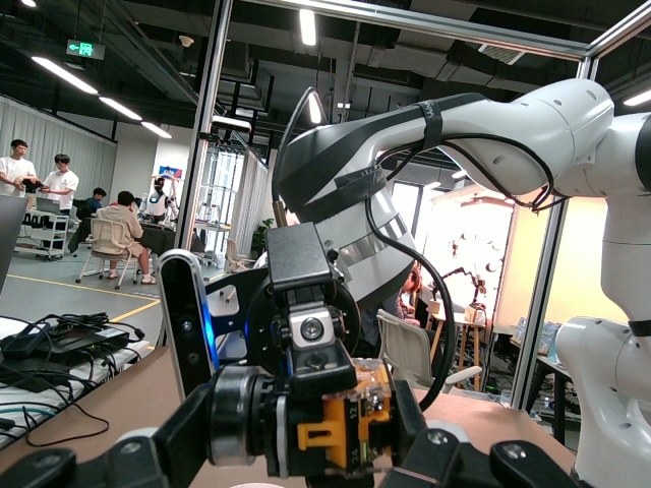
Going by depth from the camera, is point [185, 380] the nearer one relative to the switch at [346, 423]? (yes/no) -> No.
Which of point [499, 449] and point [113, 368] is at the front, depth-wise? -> Point [499, 449].
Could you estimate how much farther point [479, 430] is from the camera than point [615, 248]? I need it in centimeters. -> 54.4 cm.
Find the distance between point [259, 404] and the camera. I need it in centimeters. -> 13.9 cm.
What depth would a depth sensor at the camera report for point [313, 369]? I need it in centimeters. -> 13.5 cm.
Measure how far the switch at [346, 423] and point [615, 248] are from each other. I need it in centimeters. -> 58.4 cm.
